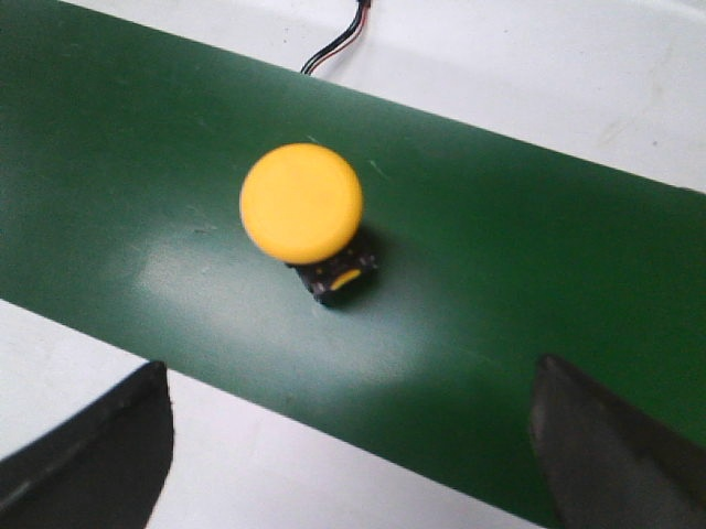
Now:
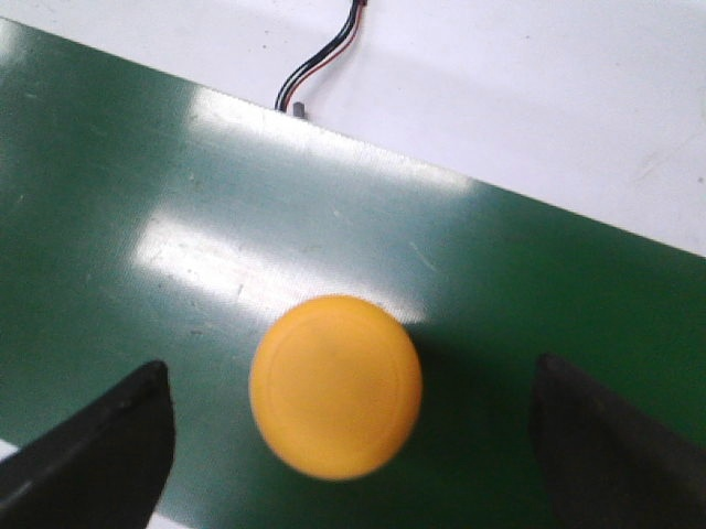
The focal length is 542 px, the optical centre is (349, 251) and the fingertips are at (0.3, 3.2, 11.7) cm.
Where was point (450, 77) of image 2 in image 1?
[442, 64]
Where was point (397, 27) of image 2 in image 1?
[396, 24]
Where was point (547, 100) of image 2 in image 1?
[523, 81]
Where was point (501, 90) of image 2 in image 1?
[485, 74]
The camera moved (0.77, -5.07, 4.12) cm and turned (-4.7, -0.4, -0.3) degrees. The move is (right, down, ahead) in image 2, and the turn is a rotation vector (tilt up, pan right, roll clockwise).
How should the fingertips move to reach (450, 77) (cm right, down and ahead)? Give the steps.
In image 1: (442, 64)
Lens distortion: small
With the camera's turn undone = (442, 64) rotated by (4.7, 0.4, 0.3) degrees = (450, 13)
Disparity in y = 13 - 77 = -64 px
Pixels from centre = 13 - 251 = -238 px
Depth = (focal length * move down - pixels from centre * move ahead) / disparity = (542 * (-5.07) - (-238) * 4.12) / (-64) = (-2747.94 - (-980.56)) / (-64) = -1767.38 / (-64) = 27.6 cm
Right of the camera = (x - centre x) * depth / focal length = (450 - 349) * 27.6 / 542 = 5.1 cm
Down from the camera = (y - centre y) * depth / focal length = (77 - 251) * 27.6 / 542 = -8.9 cm
From the fingertips = (right, down, depth) - fingertips = (5.1, -8.9, 27.6) - (0.3, 3.2, 11.7) = (4.8, -12.1, 15.9) cm
Between the fingers? no
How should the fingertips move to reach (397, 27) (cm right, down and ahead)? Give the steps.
In image 1: (396, 24)
Lens distortion: small
With the camera's turn undone = (396, 24) rotated by (4.7, 0.4, 0.3) degrees = (403, -30)
Disparity in y = -30 - 27 = -57 px
Pixels from centre = -30 - 251 = -281 px
Depth = (focal length * move down - pixels from centre * move ahead) / disparity = (542 * (-5.07) - (-281) * 4.12) / (-57) = (-2747.94 - (-1157.72)) / (-57) = -1590.22 / (-57) = 27.9 cm
Right of the camera = (x - centre x) * depth / focal length = (397 - 349) * 27.9 / 542 = 2.5 cm
Down from the camera = (y - centre y) * depth / focal length = (27 - 251) * 27.9 / 542 = -11.5 cm
From the fingertips = (right, down, depth) - fingertips = (2.5, -11.5, 27.9) - (0.3, 3.2, 11.7) = (2.2, -14.7, 16.2) cm
Between the fingers? no
